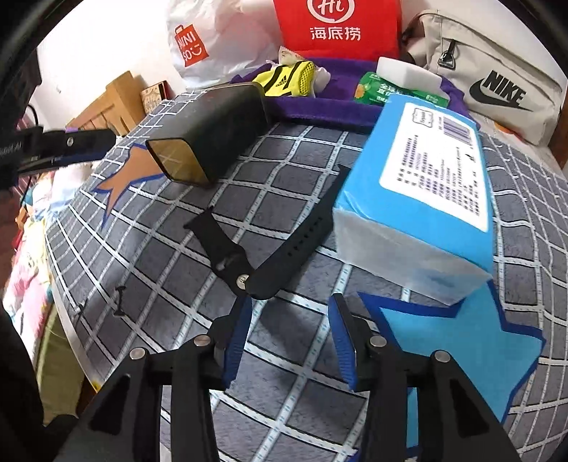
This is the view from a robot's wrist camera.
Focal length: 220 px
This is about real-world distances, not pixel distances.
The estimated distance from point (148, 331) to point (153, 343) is 1.1 centimeters.
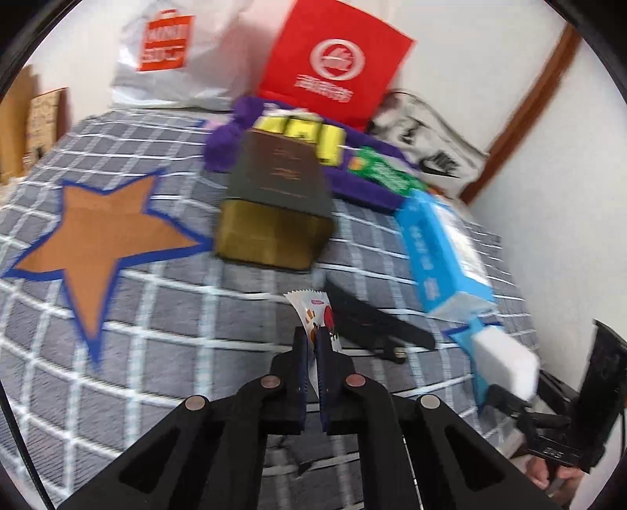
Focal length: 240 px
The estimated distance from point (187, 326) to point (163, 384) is 4.0 centimeters.
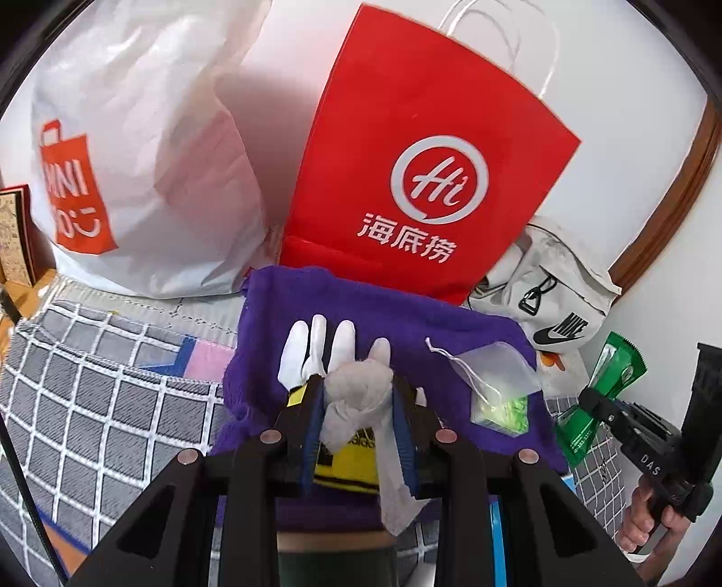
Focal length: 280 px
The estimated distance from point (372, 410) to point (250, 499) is 8.0 centimeters.
